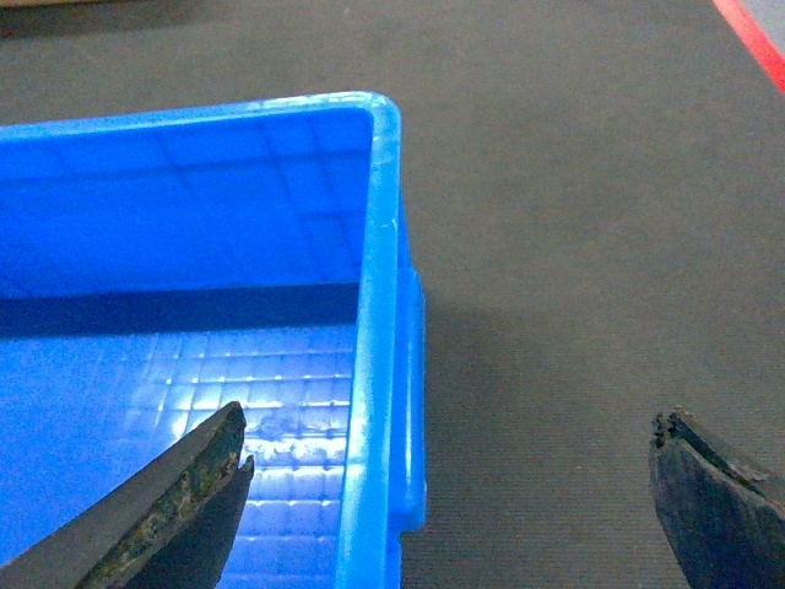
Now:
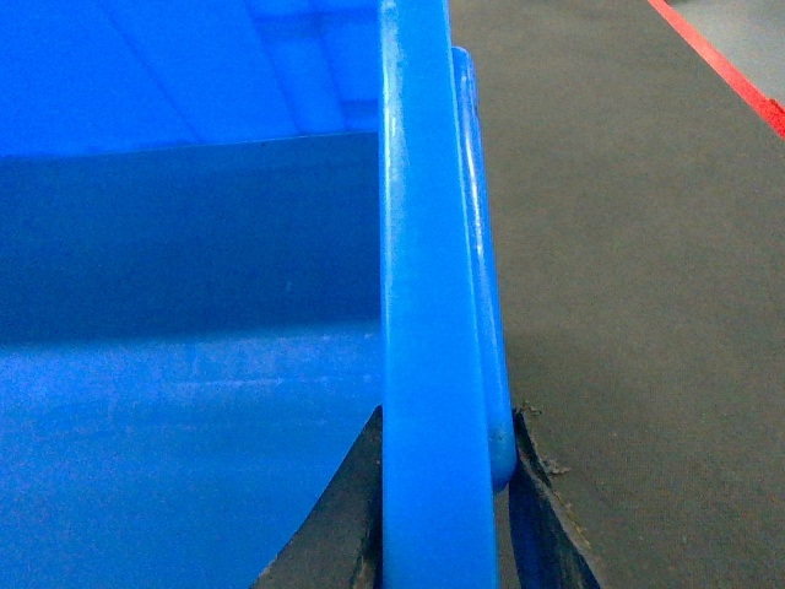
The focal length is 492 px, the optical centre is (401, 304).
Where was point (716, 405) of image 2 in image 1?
hidden
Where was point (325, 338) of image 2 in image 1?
hidden
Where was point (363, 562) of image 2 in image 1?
on the gripper
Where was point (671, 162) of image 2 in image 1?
[670, 142]
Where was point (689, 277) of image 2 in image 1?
[673, 282]
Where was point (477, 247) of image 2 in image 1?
moved
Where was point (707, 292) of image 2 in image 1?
[690, 300]
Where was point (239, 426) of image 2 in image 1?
hidden
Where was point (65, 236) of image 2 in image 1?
out of view
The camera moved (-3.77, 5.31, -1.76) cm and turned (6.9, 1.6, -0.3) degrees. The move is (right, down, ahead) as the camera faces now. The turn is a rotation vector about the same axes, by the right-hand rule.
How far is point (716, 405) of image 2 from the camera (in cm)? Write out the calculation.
In image 1: hidden, so can't triangulate
Depth ~ 33.0 cm
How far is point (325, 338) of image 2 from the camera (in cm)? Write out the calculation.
In image 1: hidden, so can't triangulate
Depth ~ 24.5 cm
